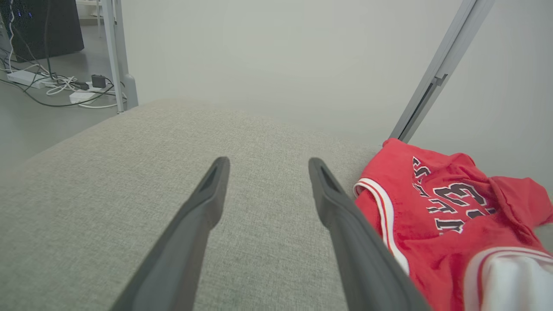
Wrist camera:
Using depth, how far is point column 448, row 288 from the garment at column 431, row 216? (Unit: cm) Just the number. 8.2
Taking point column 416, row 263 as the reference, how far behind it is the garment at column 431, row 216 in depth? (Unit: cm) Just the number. 5.3
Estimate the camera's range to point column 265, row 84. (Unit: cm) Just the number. 70.8
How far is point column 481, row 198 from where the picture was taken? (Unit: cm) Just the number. 29.1
